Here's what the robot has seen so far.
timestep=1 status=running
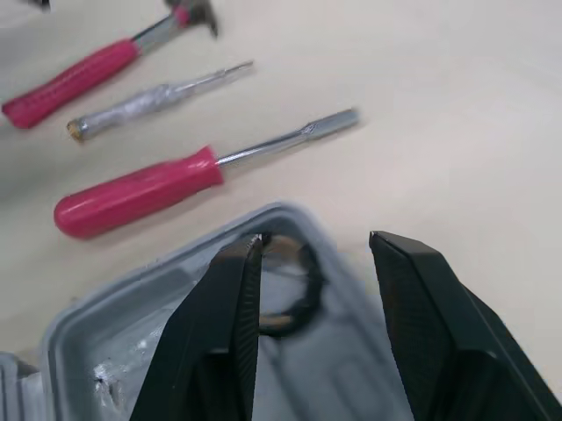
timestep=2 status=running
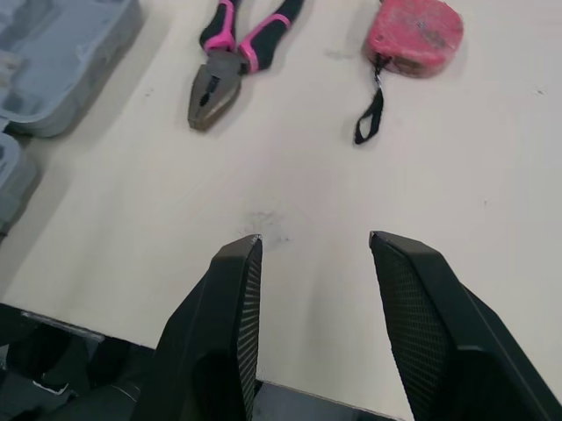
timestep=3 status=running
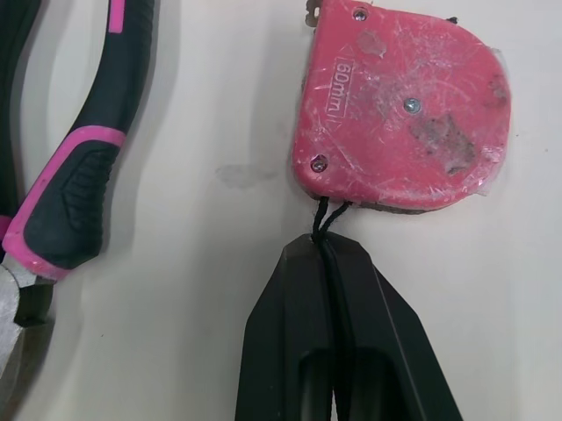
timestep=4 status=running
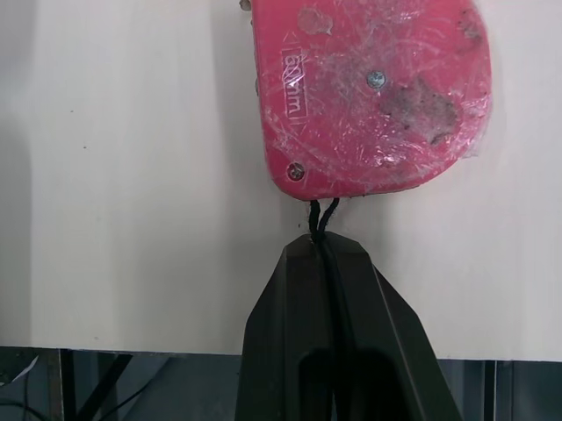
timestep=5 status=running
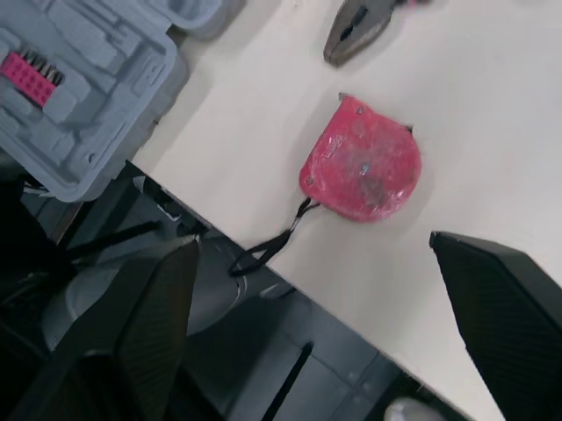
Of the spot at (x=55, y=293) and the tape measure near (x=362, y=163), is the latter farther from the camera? Nope
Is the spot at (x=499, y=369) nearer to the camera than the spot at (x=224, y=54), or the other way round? The spot at (x=499, y=369)
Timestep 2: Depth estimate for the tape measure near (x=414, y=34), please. 0.232 m
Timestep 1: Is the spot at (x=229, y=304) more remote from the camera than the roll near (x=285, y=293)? Nope
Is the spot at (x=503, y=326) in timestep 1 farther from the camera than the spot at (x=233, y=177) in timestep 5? Nope
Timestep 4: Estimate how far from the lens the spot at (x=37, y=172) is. 0.118 m
